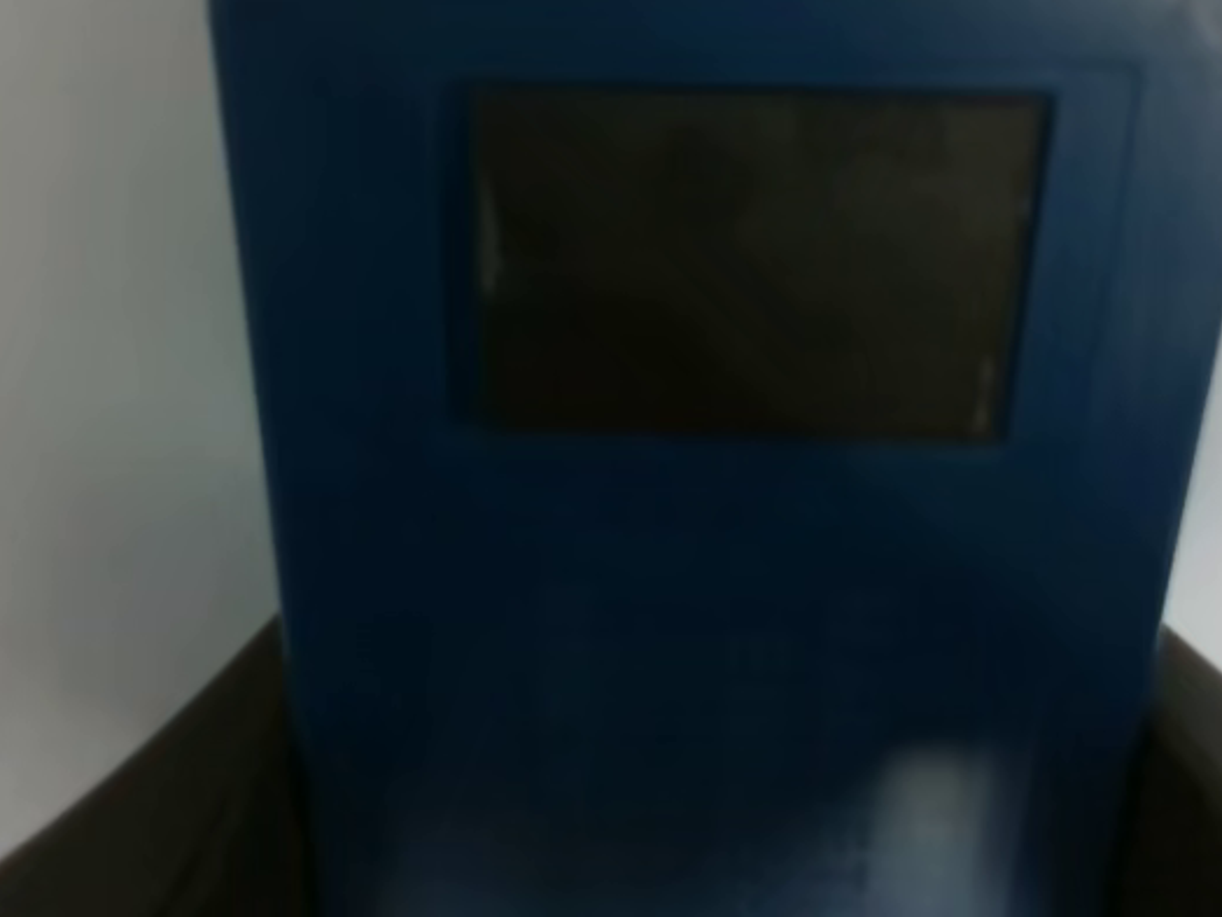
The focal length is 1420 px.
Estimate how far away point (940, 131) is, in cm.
7.5
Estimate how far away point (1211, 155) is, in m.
0.076
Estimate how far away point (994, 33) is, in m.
0.073
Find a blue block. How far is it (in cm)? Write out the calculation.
Pixel: (738, 383)
Endpoints: (257, 385), (1206, 385)
Span in the image = 1206 - 257 = 949 px
Physical span: about 5.4 cm
Distance from the camera = focal length * physical span / span in the image = 1420 * 5.4 / 949 = 8.1 cm
